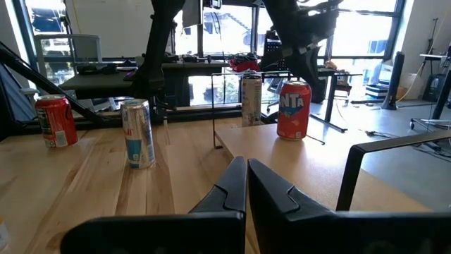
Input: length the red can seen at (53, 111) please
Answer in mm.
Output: Maybe 119 millimetres.
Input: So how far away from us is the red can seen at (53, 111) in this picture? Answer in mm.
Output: Depth: 511 millimetres.
